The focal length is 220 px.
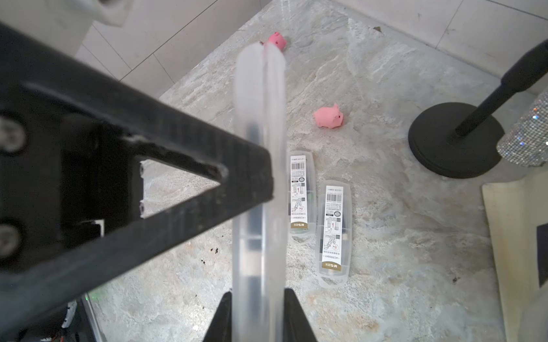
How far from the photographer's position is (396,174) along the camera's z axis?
13.81 inches

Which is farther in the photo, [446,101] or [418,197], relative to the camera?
[446,101]

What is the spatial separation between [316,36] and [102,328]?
2.136 feet

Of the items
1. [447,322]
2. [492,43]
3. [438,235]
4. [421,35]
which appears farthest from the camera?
[421,35]

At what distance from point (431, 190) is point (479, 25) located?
252 millimetres

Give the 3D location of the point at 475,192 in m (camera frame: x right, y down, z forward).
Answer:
(0.277, 0.028, 0.321)

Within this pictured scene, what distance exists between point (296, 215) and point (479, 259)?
232 mm

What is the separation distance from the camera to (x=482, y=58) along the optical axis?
374 mm

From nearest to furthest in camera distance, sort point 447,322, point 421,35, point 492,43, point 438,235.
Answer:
point 447,322
point 438,235
point 492,43
point 421,35

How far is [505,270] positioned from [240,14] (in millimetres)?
680

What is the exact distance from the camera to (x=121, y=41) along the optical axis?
0.446 metres

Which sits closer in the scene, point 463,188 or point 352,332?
point 352,332

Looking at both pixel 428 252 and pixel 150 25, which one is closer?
pixel 428 252

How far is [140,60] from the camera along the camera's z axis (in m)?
0.489

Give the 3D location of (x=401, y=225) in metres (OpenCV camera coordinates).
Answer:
(0.179, 0.073, 0.321)

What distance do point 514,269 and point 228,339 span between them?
37.0cm

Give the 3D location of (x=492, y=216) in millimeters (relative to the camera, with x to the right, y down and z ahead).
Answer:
(280, 54, 301)

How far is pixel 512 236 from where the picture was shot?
29.0 centimetres

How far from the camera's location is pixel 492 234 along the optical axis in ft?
0.967

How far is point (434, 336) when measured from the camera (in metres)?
0.269

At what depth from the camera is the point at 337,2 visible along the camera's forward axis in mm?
521

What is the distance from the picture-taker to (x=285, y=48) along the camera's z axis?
49.8 cm

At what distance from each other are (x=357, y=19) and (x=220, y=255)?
529 millimetres
